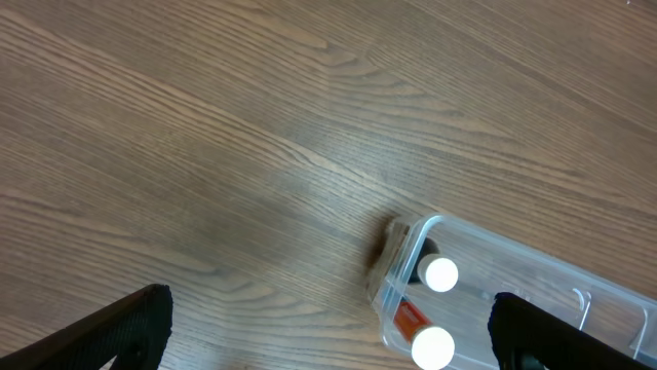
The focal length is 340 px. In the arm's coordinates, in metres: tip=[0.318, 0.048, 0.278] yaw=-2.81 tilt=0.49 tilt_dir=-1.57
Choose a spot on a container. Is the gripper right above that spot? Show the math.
Container: at (500, 266)
Where the gripper would land: (285, 216)
Gap right in the picture ≈ 0.268 m
Gap up in the picture ≈ -0.065 m
Picture right, in the arm's axes = (cos(yaw), sin(yaw)) = (cos(-2.81), sin(-2.81)) = (-0.946, -0.326)
Picture up, in the arm's axes = (-sin(yaw), cos(yaw)) = (0.326, -0.946)
Move = gap right × picture right + gap up × picture up = 0.268 × (-0.946, -0.326) + (-0.065) × (0.326, -0.946) = (-0.275, -0.026) m
Target = tip + move = (0.318, 0.048) + (-0.275, -0.026) = (0.043, 0.022) m
Distance to move = √((-0.275)² + (-0.026)²) = 0.276 m
Lined up (within 0.02 m)? 0.276 ≥ 0.02, so no
